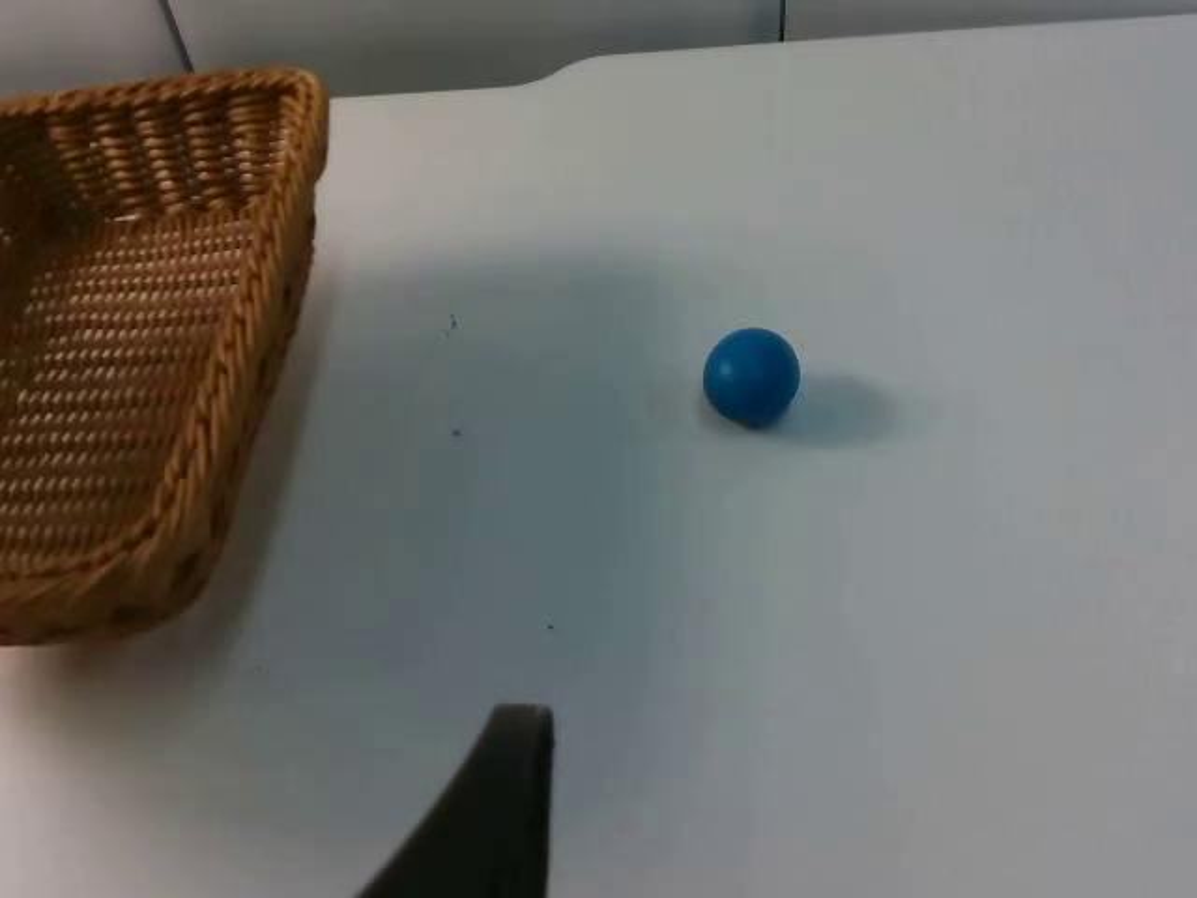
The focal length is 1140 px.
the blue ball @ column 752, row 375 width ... 41 mm
